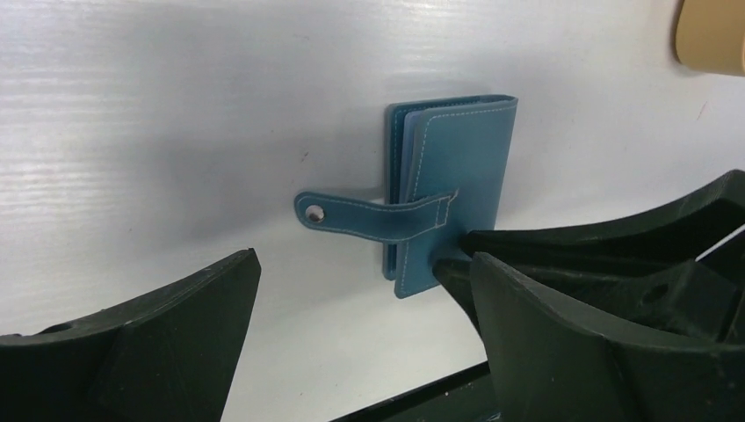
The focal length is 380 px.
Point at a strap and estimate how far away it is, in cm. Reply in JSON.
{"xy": [389, 223], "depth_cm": 18.2}
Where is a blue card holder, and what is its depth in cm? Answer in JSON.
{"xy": [448, 135], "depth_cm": 18.4}
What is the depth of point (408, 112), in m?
0.184
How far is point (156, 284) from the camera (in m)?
0.172
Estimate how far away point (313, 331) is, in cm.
22.7
